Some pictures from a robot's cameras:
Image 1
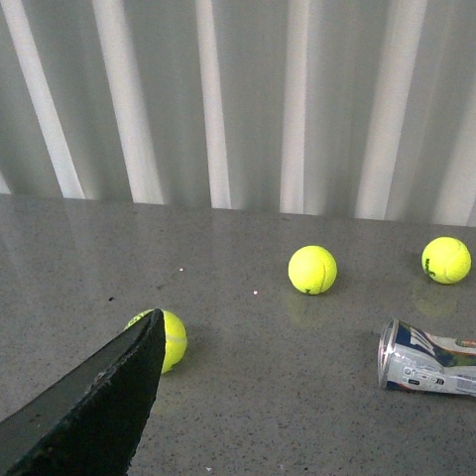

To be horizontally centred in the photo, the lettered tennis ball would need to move left.
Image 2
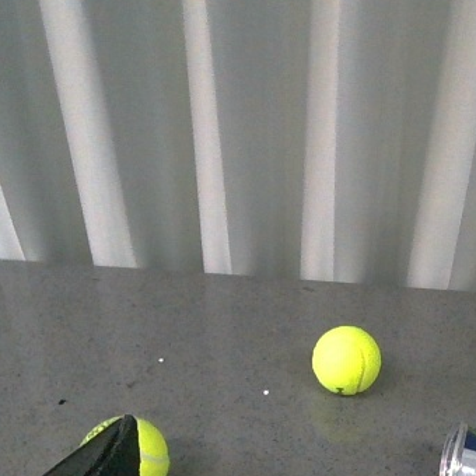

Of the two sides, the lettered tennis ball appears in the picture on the right.
